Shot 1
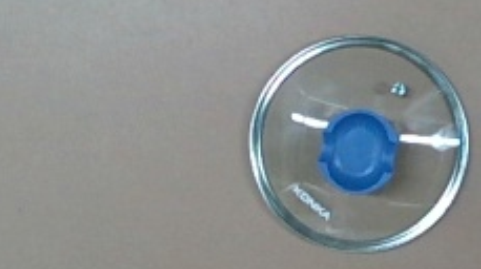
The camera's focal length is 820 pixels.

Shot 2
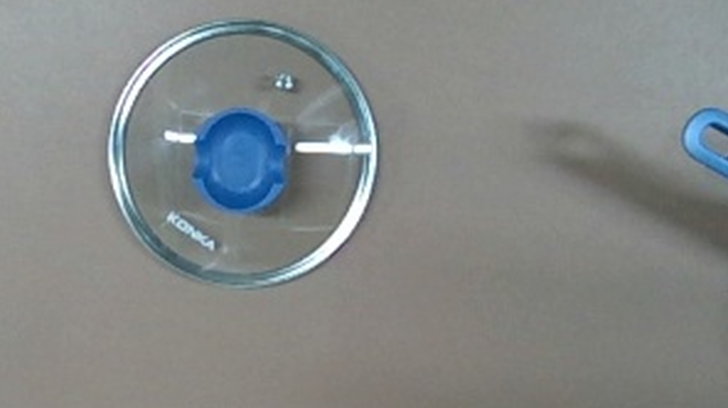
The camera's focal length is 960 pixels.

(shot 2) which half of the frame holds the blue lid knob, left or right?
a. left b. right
a
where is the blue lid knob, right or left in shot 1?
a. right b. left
a
